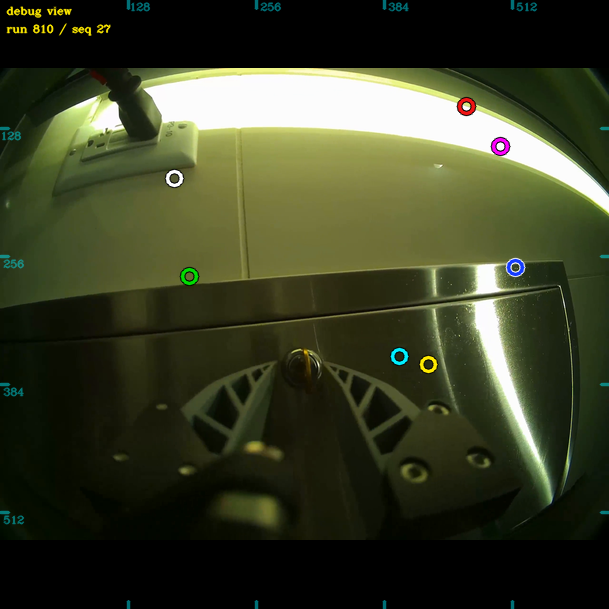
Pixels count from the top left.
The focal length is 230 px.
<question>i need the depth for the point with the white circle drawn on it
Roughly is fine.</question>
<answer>14 cm</answer>
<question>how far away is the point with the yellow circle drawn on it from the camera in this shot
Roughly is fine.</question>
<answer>14 cm</answer>
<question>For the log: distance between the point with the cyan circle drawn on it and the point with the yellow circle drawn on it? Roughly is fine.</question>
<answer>2 cm</answer>
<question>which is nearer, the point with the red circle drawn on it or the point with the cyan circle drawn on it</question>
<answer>the point with the cyan circle drawn on it</answer>
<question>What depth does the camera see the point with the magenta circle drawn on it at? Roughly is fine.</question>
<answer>20 cm</answer>
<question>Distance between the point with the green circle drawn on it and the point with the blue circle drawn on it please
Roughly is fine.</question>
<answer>24 cm</answer>
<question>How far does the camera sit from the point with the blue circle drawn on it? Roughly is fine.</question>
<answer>16 cm</answer>
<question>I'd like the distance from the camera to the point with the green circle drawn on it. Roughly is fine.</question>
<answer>13 cm</answer>
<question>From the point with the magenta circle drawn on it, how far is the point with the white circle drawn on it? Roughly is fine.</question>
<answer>32 cm</answer>
